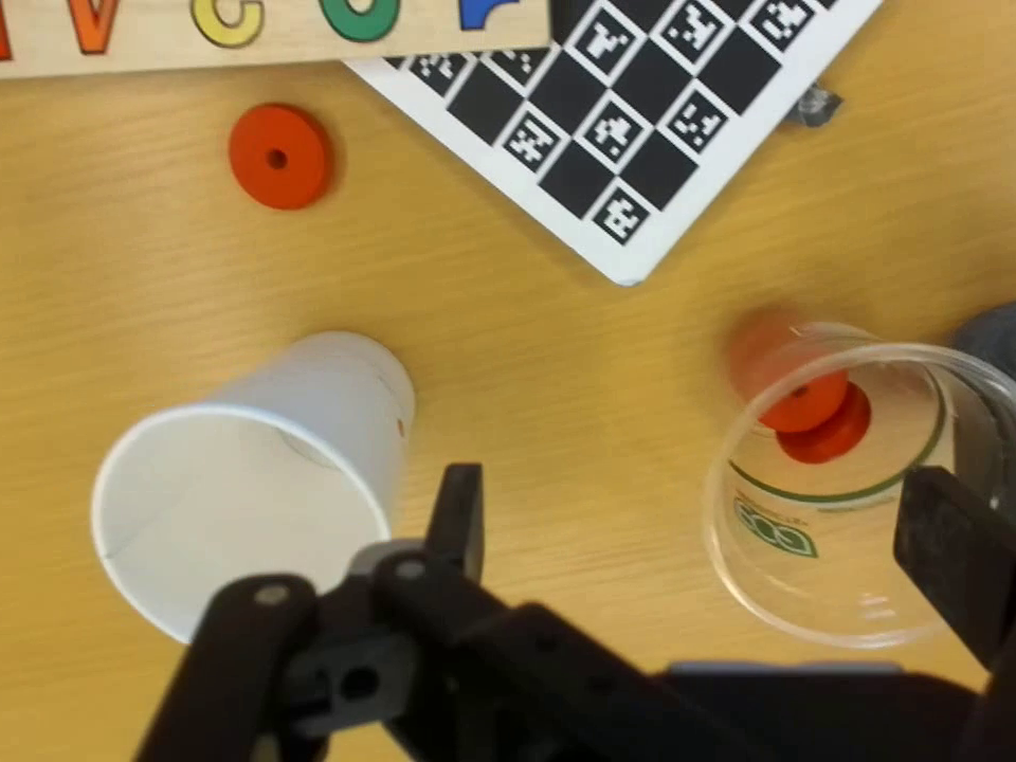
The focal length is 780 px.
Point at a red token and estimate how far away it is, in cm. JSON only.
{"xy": [277, 139], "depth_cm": 27.6}
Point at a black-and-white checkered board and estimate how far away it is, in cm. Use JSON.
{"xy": [608, 123], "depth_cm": 26.3}
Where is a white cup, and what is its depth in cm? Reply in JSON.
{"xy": [250, 477], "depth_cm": 29.0}
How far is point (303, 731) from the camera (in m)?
0.109
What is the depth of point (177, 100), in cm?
28.2
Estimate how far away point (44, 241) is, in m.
0.305
